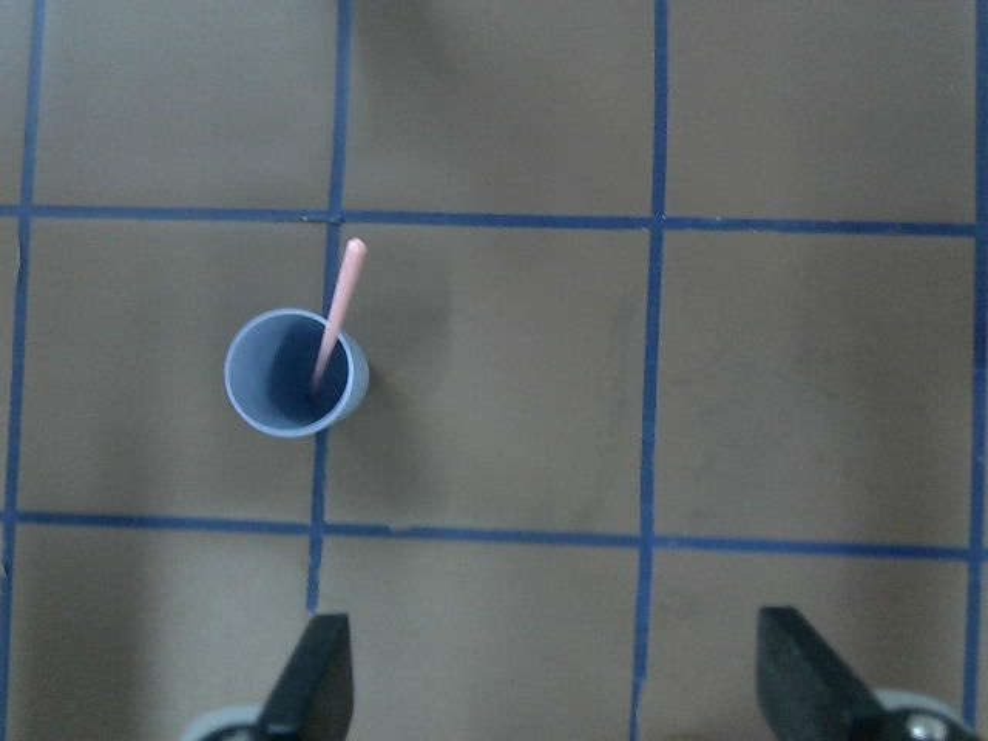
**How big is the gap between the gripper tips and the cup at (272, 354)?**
approx 37.6 centimetres

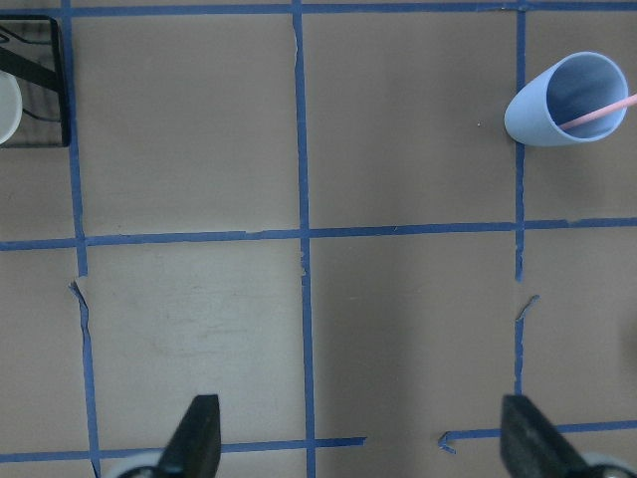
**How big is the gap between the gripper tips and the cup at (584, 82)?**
approx 41.9 centimetres

